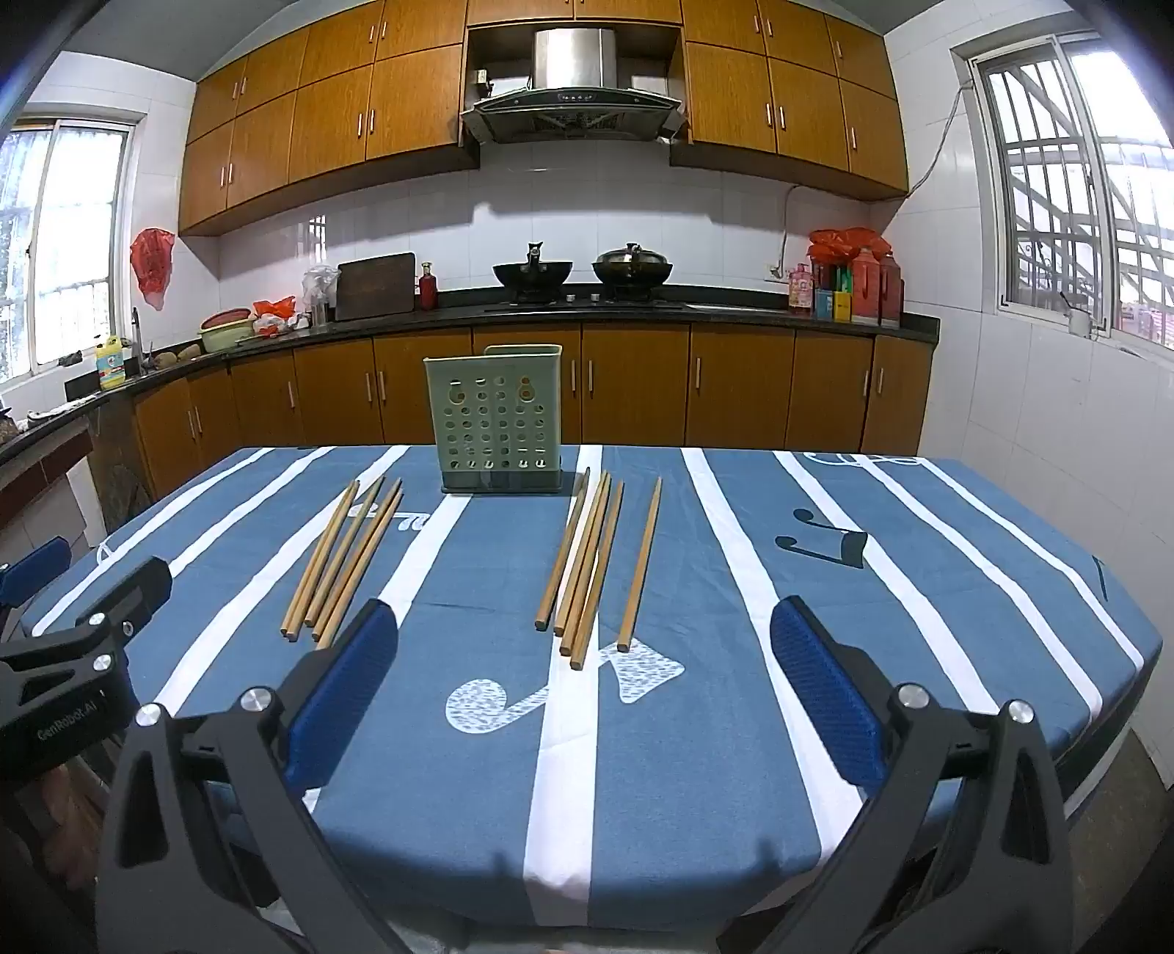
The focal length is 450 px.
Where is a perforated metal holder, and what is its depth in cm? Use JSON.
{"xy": [495, 402], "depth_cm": 42.2}
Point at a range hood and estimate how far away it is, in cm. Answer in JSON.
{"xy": [577, 100], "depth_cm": 123.6}
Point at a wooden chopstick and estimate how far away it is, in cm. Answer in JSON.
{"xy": [654, 508], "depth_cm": 42.4}
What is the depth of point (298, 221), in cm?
170.8
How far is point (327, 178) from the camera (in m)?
1.413
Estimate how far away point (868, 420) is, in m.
1.609
